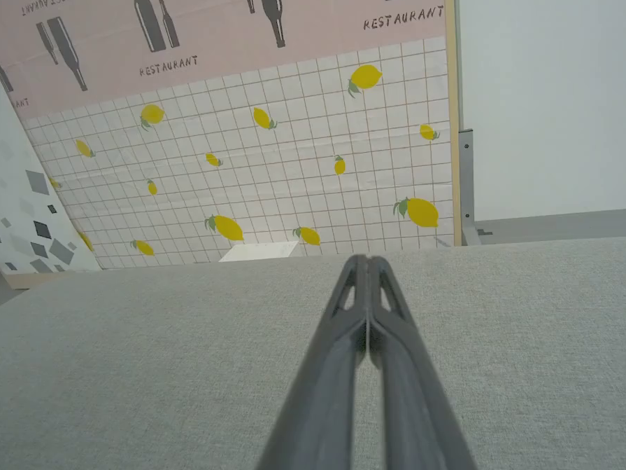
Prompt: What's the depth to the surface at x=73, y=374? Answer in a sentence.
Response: In this image, the depth of the surface at x=73, y=374 is roughly 351mm.

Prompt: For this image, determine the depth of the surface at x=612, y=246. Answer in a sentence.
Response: The depth of the surface at x=612, y=246 is 347mm.

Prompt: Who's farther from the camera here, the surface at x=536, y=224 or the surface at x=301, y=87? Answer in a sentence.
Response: Ranking the surface at x=536, y=224 and the surface at x=301, y=87 by depth, the farther comes out as the surface at x=536, y=224.

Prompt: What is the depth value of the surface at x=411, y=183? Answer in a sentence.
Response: The distance from the camera to the surface at x=411, y=183 comes out to 875mm.

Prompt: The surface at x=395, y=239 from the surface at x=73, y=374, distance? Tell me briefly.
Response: Straight-line distance, the surface at x=395, y=239 to the surface at x=73, y=374: 776mm.

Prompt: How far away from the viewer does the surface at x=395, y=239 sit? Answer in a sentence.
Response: The depth of the surface at x=395, y=239 is 961mm.

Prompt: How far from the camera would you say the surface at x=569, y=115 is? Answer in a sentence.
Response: The distance from the camera to the surface at x=569, y=115 is 839mm.

